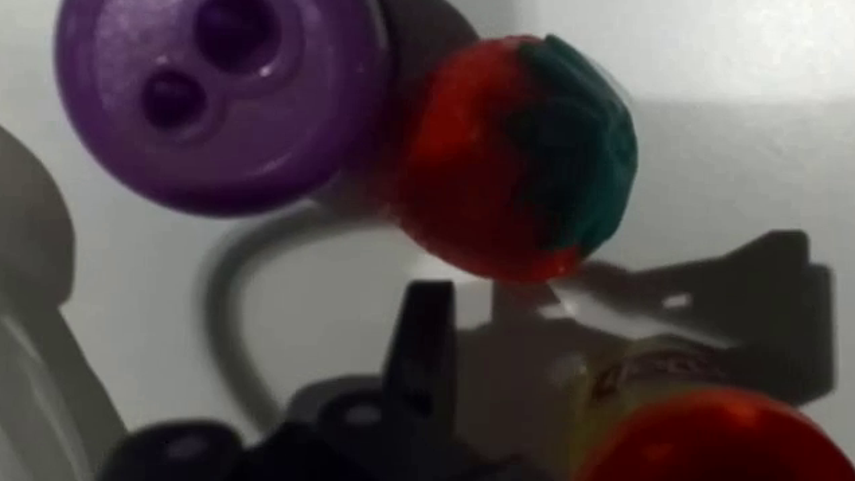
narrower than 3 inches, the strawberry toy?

Yes.

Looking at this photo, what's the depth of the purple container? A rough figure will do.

That's 5 inches.

